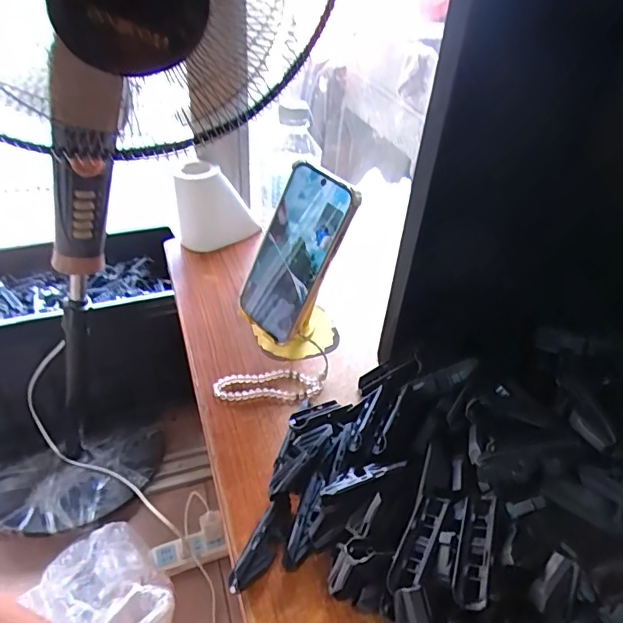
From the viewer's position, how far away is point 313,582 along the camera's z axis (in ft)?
1.126

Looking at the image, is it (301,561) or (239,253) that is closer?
(301,561)

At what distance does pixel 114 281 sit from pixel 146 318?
12.02 inches

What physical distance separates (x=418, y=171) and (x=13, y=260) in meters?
1.078

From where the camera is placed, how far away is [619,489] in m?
0.328

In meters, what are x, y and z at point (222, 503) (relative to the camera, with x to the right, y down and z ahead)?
(-0.069, 0.149, 0.383)

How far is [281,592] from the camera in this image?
1.103ft

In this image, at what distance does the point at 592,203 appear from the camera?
1.740ft

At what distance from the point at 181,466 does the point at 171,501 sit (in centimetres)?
7.1

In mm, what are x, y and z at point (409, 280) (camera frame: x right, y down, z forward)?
(89, -28, 445)

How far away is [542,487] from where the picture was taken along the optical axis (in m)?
0.337

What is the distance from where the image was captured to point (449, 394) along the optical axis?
421 mm

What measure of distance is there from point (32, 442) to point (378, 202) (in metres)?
0.874

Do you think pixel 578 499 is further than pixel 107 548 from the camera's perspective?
No

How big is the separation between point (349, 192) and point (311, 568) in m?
0.302

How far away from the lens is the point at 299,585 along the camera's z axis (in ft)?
1.120

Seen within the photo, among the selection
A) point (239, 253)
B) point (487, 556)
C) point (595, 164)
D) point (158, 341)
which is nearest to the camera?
point (487, 556)

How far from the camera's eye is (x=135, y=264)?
4.237 ft

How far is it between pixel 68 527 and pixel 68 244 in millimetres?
527

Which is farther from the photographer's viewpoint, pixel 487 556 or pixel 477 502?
pixel 477 502

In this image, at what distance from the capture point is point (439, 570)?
1.010 feet

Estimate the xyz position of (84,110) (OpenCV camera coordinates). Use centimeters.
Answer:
(-26.7, -23.6, 57.6)

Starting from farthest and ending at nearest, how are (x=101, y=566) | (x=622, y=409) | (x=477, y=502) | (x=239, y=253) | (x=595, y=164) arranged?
(x=101, y=566), (x=239, y=253), (x=595, y=164), (x=622, y=409), (x=477, y=502)
